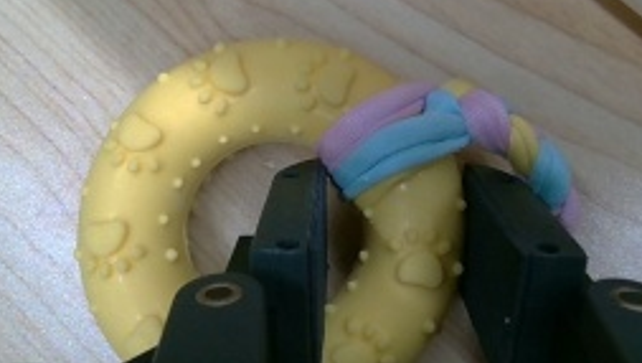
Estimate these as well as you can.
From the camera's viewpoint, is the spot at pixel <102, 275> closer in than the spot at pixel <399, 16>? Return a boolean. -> true
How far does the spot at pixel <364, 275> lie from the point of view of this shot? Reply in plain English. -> I'd estimate 0.086 metres.
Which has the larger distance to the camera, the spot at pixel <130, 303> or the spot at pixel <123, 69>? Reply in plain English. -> The spot at pixel <123, 69> is the farther one.
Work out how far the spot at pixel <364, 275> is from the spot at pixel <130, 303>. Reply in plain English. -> It's about 0.035 metres.
